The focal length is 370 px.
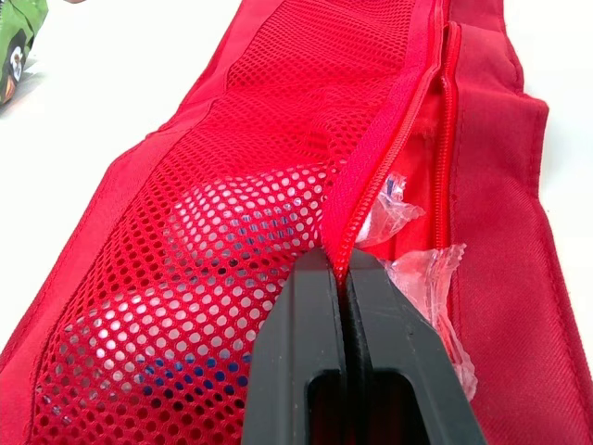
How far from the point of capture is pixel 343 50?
167mm

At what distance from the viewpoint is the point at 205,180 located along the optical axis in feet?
0.409

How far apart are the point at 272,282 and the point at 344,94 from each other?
0.087 meters

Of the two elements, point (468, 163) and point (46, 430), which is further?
point (468, 163)

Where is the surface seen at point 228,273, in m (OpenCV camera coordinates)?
(-0.019, 0.013, 0.101)

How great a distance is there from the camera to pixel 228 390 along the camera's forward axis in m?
0.088

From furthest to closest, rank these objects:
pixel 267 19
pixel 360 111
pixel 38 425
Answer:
pixel 267 19, pixel 360 111, pixel 38 425

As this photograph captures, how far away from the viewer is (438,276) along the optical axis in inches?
4.44

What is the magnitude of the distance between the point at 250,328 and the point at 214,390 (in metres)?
0.017

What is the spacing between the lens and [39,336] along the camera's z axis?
11.4 cm

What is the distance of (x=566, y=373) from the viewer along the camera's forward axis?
95 millimetres

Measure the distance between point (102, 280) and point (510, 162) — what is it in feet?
0.482

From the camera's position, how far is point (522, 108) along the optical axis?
14.7cm

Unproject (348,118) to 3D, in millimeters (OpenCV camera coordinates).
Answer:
(17, -36, 124)

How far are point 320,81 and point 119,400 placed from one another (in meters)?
0.139

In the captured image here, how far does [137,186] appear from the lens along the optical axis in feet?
0.476

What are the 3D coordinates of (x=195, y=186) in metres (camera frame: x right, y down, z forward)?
(-0.035, -0.013, 0.124)

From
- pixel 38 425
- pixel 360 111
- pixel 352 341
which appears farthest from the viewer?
pixel 360 111

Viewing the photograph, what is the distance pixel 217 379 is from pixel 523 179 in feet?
0.413

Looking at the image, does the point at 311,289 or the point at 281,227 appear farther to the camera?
the point at 281,227

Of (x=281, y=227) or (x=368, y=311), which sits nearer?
(x=368, y=311)

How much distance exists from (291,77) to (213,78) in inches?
1.91

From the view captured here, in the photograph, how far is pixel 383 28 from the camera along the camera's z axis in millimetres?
173
